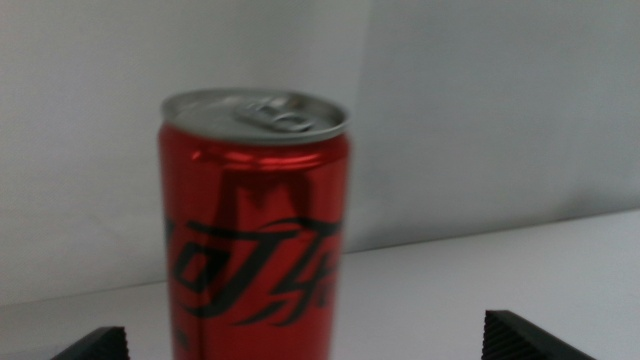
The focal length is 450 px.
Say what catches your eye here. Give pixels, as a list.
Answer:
- can [254,225]

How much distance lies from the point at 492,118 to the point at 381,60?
0.373 feet

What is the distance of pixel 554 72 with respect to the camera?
34.1cm

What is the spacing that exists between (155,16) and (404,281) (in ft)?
0.697

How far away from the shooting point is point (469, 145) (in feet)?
1.120

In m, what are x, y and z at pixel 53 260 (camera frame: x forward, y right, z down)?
(0.255, -0.152, 0.044)

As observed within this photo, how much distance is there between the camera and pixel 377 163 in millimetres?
314

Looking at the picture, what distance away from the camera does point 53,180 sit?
0.233 meters

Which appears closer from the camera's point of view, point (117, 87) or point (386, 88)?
point (117, 87)

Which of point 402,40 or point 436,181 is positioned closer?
point 402,40

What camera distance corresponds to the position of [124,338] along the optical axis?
0.109 meters

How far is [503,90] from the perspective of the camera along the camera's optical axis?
1.081 feet

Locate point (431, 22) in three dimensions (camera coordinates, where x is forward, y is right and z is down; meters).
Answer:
(0.277, 0.065, -0.097)

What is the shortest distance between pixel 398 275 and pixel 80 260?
0.195 metres

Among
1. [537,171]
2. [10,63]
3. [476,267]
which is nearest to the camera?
[10,63]

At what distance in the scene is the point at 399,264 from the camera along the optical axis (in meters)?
0.314

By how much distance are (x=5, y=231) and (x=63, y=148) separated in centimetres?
5.7

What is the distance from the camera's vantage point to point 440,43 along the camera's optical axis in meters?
0.287
